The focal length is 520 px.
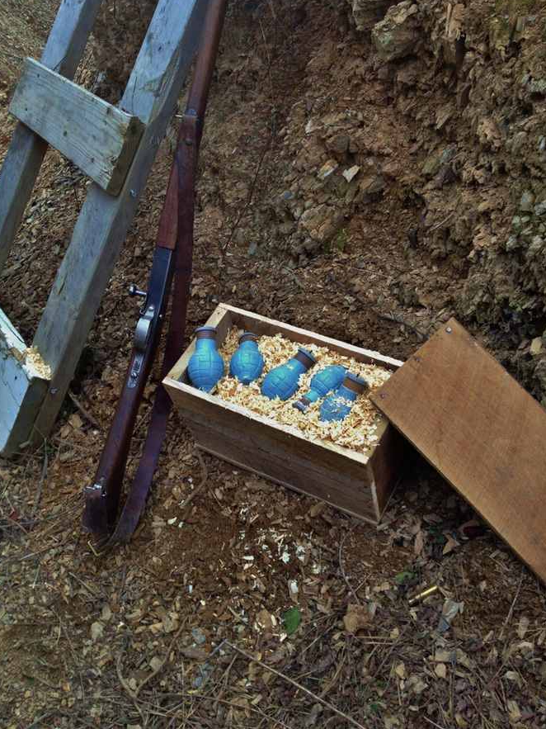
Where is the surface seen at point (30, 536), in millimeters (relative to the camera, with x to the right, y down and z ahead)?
(-1138, 804, 2440)

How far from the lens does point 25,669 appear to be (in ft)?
6.68

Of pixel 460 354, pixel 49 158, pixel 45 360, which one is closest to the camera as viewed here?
pixel 460 354

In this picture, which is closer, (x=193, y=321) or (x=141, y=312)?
(x=141, y=312)

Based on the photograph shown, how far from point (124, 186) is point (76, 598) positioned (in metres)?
1.85

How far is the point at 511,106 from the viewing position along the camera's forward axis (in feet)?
7.09

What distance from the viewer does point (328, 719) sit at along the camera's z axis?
177 cm

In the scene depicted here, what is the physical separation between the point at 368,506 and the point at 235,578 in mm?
626

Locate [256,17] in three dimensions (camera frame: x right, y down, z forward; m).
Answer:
(-0.10, -2.13, 3.19)

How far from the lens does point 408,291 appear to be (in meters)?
2.50

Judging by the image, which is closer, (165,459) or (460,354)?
(460,354)

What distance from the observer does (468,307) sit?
7.48ft

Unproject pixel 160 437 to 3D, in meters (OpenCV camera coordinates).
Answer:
(-0.54, 0.35, 2.49)

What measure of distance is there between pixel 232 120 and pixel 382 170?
3.75ft

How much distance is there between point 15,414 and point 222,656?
5.13 ft

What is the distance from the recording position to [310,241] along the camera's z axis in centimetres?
278

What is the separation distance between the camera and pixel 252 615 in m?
2.06

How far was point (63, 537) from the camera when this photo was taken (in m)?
2.41

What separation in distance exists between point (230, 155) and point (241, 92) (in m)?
0.46

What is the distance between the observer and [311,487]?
2.22 metres

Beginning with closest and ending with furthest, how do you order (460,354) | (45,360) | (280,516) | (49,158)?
1. (460,354)
2. (280,516)
3. (45,360)
4. (49,158)

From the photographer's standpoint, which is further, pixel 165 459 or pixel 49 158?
pixel 49 158

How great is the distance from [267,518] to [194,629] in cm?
52
